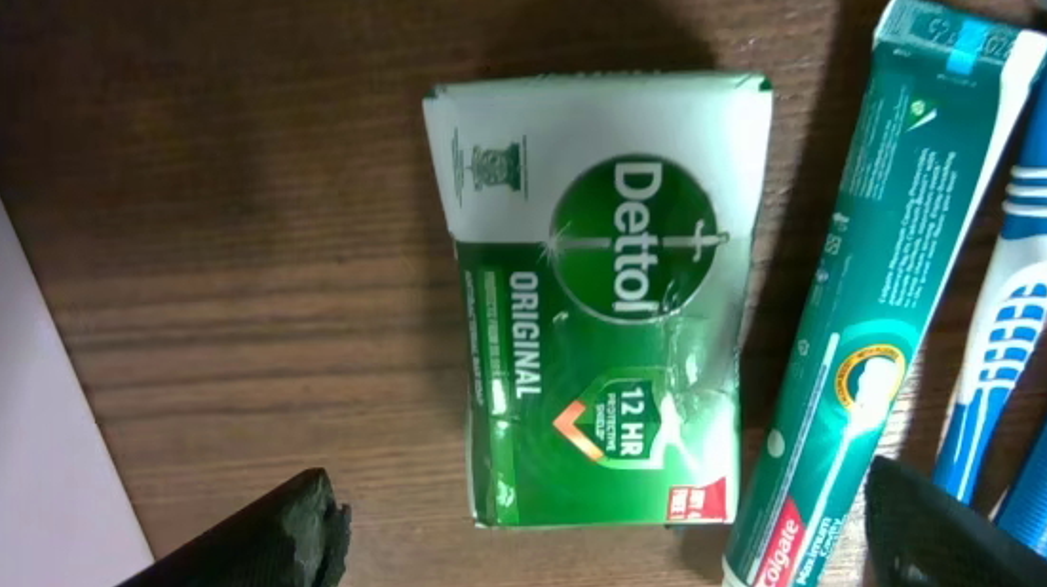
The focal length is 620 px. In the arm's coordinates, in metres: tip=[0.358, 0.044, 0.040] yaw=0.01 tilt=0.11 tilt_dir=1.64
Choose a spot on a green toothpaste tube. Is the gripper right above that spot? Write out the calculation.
Green toothpaste tube: at (886, 299)
Spot straight below the gripper: (576, 434)
Error right in the image ≈ 0.060 m
Error up in the image ≈ 0.022 m
Image right, in the arm's axes = (cos(yaw), sin(yaw)) = (cos(0.01), sin(0.01)) = (1.000, 0.010)
Image up, in the arm's axes = (-sin(yaw), cos(yaw)) = (-0.010, 1.000)
Move = error right × image right + error up × image up = 0.060 × (1.000, 0.010) + 0.022 × (-0.010, 1.000) = (0.060, 0.023) m
Goal = tip + move = (0.358, 0.044) + (0.060, 0.023) = (0.418, 0.067) m
Distance to move = √(0.060² + 0.023²) = 0.064 m
Lined up (within 0.02 m)? 0.064 ≥ 0.02, so no
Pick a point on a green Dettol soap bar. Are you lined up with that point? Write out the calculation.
Green Dettol soap bar: at (601, 348)
Spot straight below the gripper: (576, 434)
Error right in the image ≈ 0.004 m
Error up in the image ≈ 0.018 m
Image right, in the arm's axes = (cos(yaw), sin(yaw)) = (cos(0.01), sin(0.01)) = (1.000, 0.010)
Image up, in the arm's axes = (-sin(yaw), cos(yaw)) = (-0.010, 1.000)
Move = error right × image right + error up × image up = 0.004 × (1.000, 0.010) + 0.018 × (-0.010, 1.000) = (0.004, 0.018) m
Goal = tip + move = (0.358, 0.044) + (0.004, 0.018) = (0.362, 0.062) m
Distance to move = √(0.004² + 0.018²) = 0.018 m
Lined up (within 0.02 m)? 0.018 < 0.02, so yes
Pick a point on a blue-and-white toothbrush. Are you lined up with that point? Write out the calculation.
Blue-and-white toothbrush: at (1028, 263)
Spot straight below the gripper: (576, 434)
Error right in the image ≈ 0.087 m
Error up in the image ≈ 0.030 m
Image right, in the arm's axes = (cos(yaw), sin(yaw)) = (cos(0.01), sin(0.01)) = (1.000, 0.010)
Image up, in the arm's axes = (-sin(yaw), cos(yaw)) = (-0.010, 1.000)
Move = error right × image right + error up × image up = 0.087 × (1.000, 0.010) + 0.030 × (-0.010, 1.000) = (0.087, 0.031) m
Goal = tip + move = (0.358, 0.044) + (0.087, 0.031) = (0.445, 0.075) m
Distance to move = √(0.087² + 0.031²) = 0.092 m
Lined up (within 0.02 m)? 0.092 ≥ 0.02, so no
